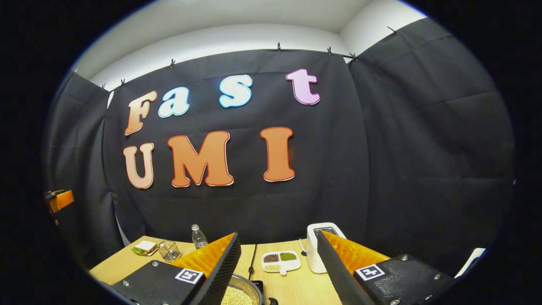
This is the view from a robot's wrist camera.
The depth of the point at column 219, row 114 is 760 mm.
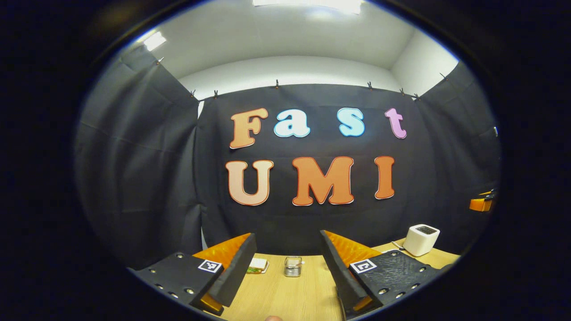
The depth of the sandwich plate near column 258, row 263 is 502 mm.
